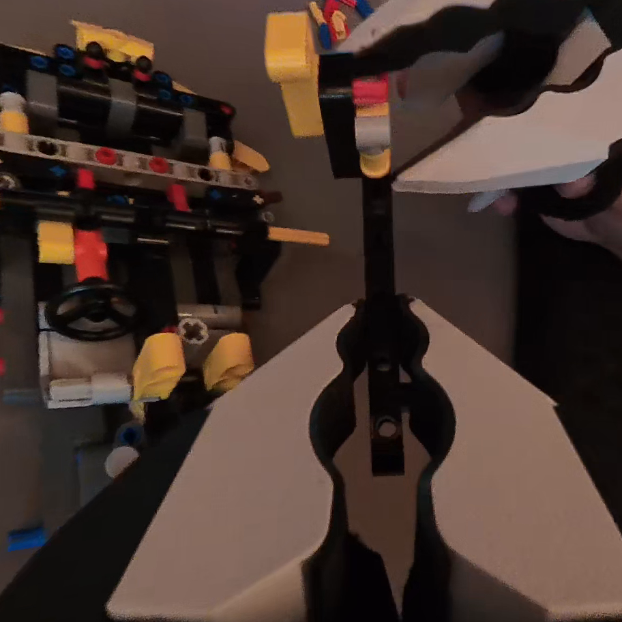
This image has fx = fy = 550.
[request] So is the spot at (603, 553) further from the camera than 10cm, would you say? Return a boolean.
[reply] False
[request] camera to the spot at (15, 315) distance pls
(Unit: cm)
[reply] About 17.2cm
[request] In this picture, how far from the camera is the spot at (256, 611) in cm?
[reply] About 6.4cm
[request] how much behind the spot at (559, 31) is the spot at (1, 89)
(Unit: cm)
[reply] About 3.0cm
